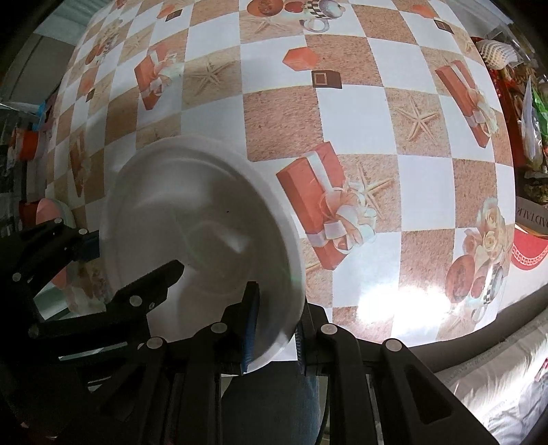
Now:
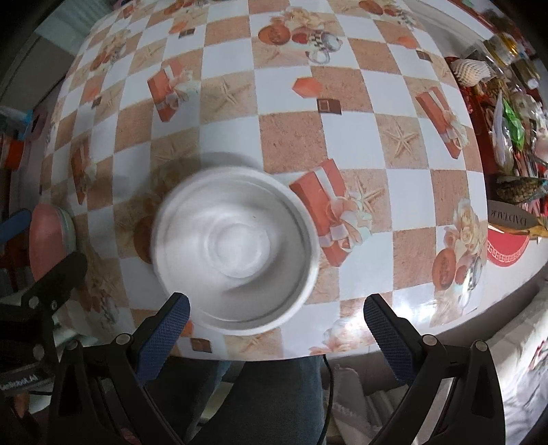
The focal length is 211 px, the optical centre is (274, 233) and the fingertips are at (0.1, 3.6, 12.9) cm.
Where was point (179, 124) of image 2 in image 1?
[162, 111]
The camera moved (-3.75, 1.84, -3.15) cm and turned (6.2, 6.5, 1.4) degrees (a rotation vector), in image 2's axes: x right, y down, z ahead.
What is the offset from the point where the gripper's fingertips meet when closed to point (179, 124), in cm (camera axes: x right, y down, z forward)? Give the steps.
In image 1: (162, 111)
Lens distortion: too large to triangulate
Depth ≈ 22.3 cm
Right of the camera ≈ -12.2 cm
Down from the camera ≈ -13.9 cm
From the fingertips = (right, down, depth) - fingertips = (-12.2, -13.9, 22.3) - (0.1, 3.6, 12.9) = (-12.3, -17.5, 9.4) cm
Would the fingertips close on that exact spot? no
